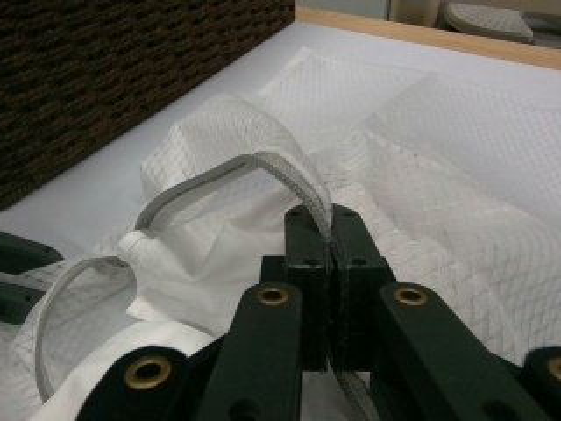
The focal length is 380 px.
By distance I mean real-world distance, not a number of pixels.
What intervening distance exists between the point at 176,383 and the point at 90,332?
160 mm

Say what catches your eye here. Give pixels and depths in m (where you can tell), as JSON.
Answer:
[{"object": "garment", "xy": [205, 290]}, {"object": "bag", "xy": [479, 176], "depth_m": 0.245}]

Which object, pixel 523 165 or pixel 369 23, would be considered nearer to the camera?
pixel 523 165

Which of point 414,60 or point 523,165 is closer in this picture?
point 523,165

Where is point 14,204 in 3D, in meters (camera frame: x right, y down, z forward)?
(-0.184, -0.004, 0.265)

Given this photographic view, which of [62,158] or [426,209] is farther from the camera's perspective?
[62,158]

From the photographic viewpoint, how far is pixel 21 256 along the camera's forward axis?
0.202 metres

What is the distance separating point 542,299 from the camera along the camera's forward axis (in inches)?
7.05

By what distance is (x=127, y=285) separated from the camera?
20.0 centimetres

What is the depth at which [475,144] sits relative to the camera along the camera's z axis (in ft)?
0.876

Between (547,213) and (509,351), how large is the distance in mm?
101

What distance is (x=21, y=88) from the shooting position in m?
0.242

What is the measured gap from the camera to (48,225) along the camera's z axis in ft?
0.815

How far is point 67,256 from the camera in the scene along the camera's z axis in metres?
0.229

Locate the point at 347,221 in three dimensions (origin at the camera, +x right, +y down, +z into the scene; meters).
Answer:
(0.018, 0.003, 0.099)

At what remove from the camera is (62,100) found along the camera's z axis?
0.264 meters

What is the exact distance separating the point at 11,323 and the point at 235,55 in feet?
0.994

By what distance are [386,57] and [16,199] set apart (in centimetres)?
33.8
